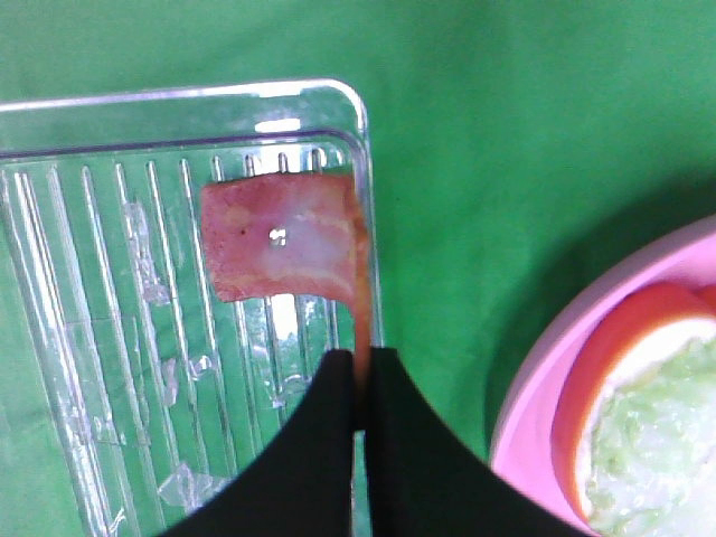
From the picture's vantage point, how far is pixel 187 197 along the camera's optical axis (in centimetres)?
18.8

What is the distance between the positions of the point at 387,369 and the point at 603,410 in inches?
4.44

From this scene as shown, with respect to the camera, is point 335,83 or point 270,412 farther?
point 270,412

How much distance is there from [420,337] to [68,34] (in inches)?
6.01

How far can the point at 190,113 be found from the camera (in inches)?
7.08

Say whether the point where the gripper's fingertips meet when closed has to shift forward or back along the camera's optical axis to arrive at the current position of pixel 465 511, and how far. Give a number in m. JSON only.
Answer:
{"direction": "back", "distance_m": 0.058}

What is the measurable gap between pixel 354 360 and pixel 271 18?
115 millimetres

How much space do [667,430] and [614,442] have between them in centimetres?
1.7

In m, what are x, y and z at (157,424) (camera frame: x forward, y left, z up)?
(0.212, 0.076, -0.069)

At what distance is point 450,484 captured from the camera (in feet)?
0.227

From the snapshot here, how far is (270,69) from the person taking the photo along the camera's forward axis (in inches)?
6.92

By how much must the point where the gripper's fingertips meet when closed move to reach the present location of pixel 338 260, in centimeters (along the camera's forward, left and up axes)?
(6.4, 0.6, 2.6)

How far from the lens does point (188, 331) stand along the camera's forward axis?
7.93 inches

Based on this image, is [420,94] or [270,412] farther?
[270,412]

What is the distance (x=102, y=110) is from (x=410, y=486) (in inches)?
6.29

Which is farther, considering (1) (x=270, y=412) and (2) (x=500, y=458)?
(1) (x=270, y=412)

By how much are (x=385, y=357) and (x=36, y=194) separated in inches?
5.63

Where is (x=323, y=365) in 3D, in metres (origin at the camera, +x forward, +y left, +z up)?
(0.108, 0.006, -0.024)

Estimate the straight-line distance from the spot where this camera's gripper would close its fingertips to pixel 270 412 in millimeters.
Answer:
100

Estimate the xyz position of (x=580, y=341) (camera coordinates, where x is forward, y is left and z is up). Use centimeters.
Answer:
(18.9, -7.6, -3.3)

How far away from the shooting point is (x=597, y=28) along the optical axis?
173 millimetres

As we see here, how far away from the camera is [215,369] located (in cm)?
20.5

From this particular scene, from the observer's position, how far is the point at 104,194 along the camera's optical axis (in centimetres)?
18.8

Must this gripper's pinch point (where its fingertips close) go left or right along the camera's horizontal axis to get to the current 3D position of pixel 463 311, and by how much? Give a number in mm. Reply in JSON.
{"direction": "right", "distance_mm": 39}

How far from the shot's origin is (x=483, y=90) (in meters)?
0.177
